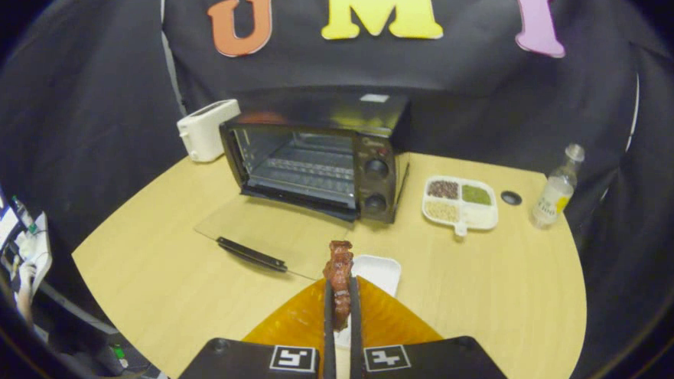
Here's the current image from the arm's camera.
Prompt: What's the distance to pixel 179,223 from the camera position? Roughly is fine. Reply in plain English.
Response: Pixel 179,223 sits 48 cm from the camera.

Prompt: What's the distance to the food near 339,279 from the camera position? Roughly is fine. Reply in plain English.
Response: The food near 339,279 sits 14 cm from the camera.

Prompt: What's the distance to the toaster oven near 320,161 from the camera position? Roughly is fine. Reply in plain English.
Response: The toaster oven near 320,161 sits 58 cm from the camera.

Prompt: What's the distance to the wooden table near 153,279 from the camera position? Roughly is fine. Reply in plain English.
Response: The wooden table near 153,279 sits 34 cm from the camera.

